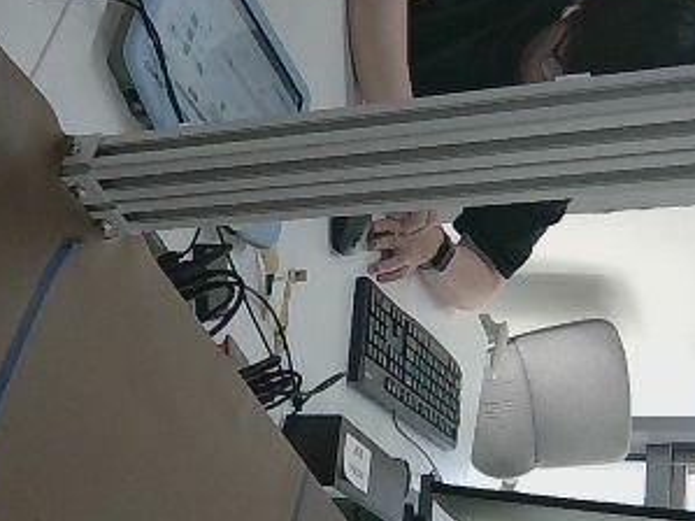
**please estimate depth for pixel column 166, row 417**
76.9 centimeters.

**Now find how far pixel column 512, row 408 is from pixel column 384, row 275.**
137.4 centimeters.

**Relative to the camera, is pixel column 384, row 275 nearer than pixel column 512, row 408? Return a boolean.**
True

